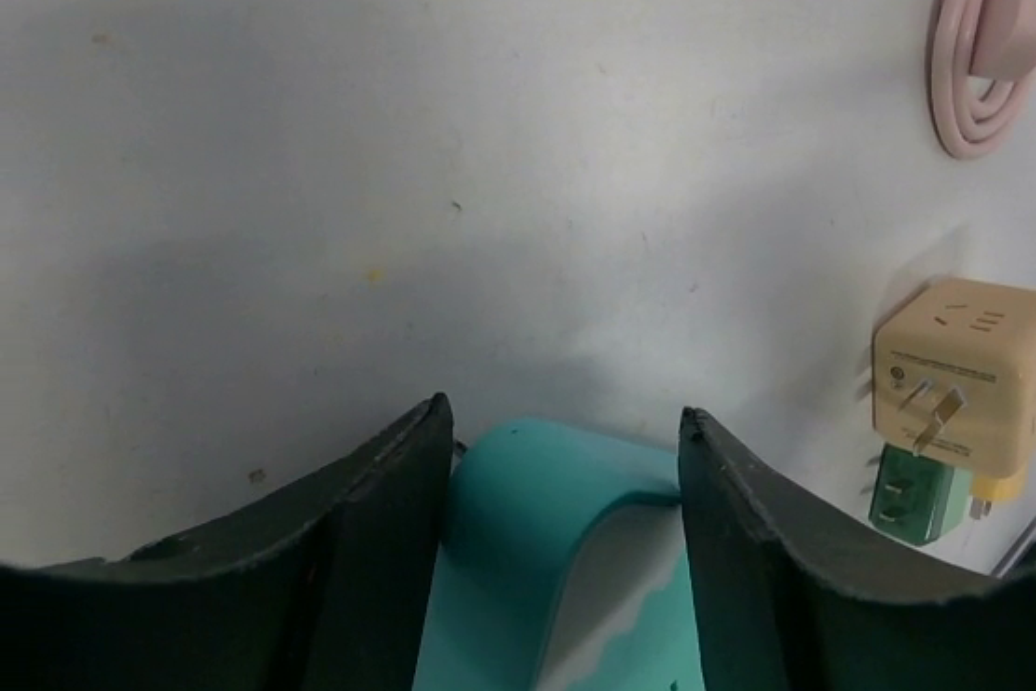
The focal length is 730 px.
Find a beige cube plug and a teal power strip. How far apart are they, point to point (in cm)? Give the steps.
Beige cube plug: at (975, 358), depth ≈ 26.1 cm
Teal power strip: at (561, 650), depth ≈ 13.5 cm
Gap in the image plane ≈ 15.2 cm
Depth gap = 26.1 - 13.5 = 12.6 cm
Straight-line distance = √(gap in the image plane² + depth gap²) = √(15.2² + 12.6²) = 19.7 cm
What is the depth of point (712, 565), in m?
0.11
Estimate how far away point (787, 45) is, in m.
0.21
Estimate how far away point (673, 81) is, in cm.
18.4
